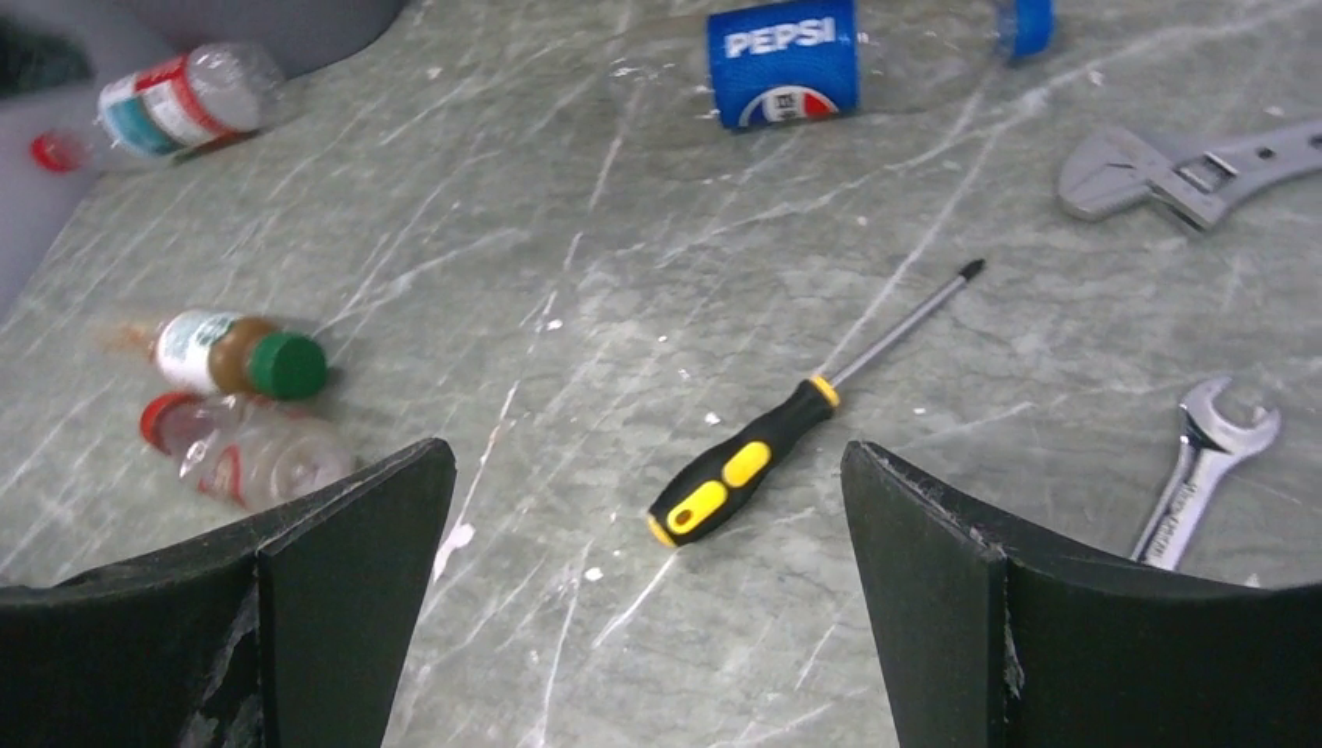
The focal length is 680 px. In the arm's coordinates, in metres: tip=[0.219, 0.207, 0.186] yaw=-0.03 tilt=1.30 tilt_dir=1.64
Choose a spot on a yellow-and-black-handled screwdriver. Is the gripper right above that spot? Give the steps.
Yellow-and-black-handled screwdriver: at (708, 491)
Spot straight below the gripper: (791, 564)
Gap right in the picture: about -0.029 m
Gap up in the picture: about 0.028 m
Picture right, in the arm's axes = (cos(yaw), sin(yaw)) = (cos(-0.03), sin(-0.03)) = (1.000, -0.030)
Picture up, in the arm's axes = (-sin(yaw), cos(yaw)) = (0.030, 1.000)
Move = gap right * picture right + gap up * picture up = -0.029 * (1.000, -0.030) + 0.028 * (0.030, 1.000) = (-0.028, 0.029) m
New position = tip + move = (0.219, 0.207) + (-0.028, 0.029) = (0.191, 0.236) m
Distance to move = sqrt((-0.028)^2 + 0.029^2) = 0.040 m
Lined up (within 0.02 m)? 0.040 >= 0.02, so no
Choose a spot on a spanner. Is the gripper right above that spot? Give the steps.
Spanner: at (1191, 172)
Spot straight below the gripper: (791, 564)
Gap right in the picture: about 0.193 m
Gap up in the picture: about 0.160 m
Picture right, in the arm's axes = (cos(yaw), sin(yaw)) = (cos(-0.03), sin(-0.03)) = (1.000, -0.030)
Picture up, in the arm's axes = (-sin(yaw), cos(yaw)) = (0.030, 1.000)
Move = gap right * picture right + gap up * picture up = 0.193 * (1.000, -0.030) + 0.160 * (0.030, 1.000) = (0.198, 0.154) m
New position = tip + move = (0.219, 0.207) + (0.198, 0.154) = (0.417, 0.361) m
Distance to move = sqrt(0.198^2 + 0.154^2) = 0.251 m
Lined up (within 0.02 m)? 0.251 >= 0.02, so no
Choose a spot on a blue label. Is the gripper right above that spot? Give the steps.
Blue label: at (783, 53)
Spot straight below the gripper: (791, 564)
Gap right in the picture: about 0.023 m
Gap up in the picture: about 0.246 m
Picture right, in the arm's axes = (cos(yaw), sin(yaw)) = (cos(-0.03), sin(-0.03)) = (1.000, -0.030)
Picture up, in the arm's axes = (-sin(yaw), cos(yaw)) = (0.030, 1.000)
Move = gap right * picture right + gap up * picture up = 0.023 * (1.000, -0.030) + 0.246 * (0.030, 1.000) = (0.030, 0.245) m
New position = tip + move = (0.219, 0.207) + (0.030, 0.245) = (0.249, 0.452) m
Distance to move = sqrt(0.030^2 + 0.245^2) = 0.247 m
Lined up (within 0.02 m)? 0.247 >= 0.02, so no
